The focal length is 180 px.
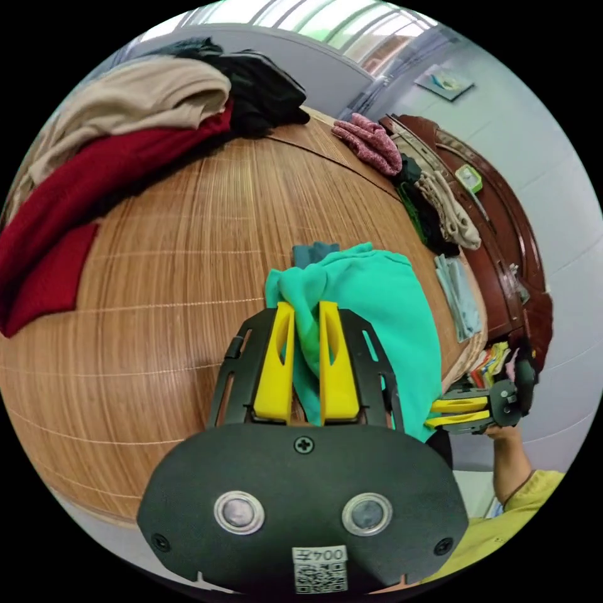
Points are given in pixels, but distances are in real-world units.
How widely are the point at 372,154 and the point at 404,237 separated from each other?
472 millimetres

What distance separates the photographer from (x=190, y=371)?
14.9 centimetres

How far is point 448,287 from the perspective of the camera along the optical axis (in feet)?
1.769

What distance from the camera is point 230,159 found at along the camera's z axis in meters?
0.270

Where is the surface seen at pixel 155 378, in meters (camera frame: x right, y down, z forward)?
(-0.143, 0.069, 0.127)

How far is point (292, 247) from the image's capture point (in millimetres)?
262

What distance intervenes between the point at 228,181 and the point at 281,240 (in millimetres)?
157

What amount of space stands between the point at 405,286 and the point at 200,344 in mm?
329

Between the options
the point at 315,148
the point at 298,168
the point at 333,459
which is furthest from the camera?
the point at 315,148

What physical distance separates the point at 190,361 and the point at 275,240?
0.196 metres

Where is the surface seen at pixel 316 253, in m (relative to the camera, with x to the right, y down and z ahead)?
(0.020, -0.076, 0.244)

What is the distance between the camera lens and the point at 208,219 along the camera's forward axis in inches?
8.32

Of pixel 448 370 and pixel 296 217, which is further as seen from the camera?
pixel 448 370

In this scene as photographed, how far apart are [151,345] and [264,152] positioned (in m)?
0.450

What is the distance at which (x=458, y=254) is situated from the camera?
26.90 inches

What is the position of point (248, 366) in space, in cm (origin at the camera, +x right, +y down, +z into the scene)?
(-2.5, 2.7, 7.6)

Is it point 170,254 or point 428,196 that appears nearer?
point 170,254

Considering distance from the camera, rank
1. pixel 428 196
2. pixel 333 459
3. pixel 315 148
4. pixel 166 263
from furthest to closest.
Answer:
1. pixel 428 196
2. pixel 315 148
3. pixel 166 263
4. pixel 333 459

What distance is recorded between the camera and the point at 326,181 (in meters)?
0.392

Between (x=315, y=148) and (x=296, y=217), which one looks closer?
(x=296, y=217)

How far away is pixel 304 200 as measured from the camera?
32.0 cm

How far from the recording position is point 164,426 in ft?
0.374
